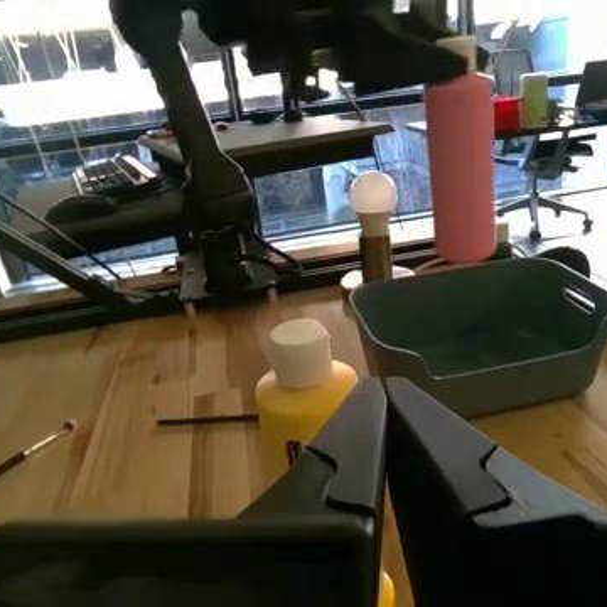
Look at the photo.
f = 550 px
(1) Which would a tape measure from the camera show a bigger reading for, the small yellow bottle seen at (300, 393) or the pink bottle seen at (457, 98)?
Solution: The pink bottle
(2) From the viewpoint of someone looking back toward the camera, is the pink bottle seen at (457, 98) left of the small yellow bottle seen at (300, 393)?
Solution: Yes
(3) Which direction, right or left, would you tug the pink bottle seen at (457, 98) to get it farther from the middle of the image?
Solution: Right
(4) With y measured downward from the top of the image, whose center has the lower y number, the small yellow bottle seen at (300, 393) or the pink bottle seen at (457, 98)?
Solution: The pink bottle
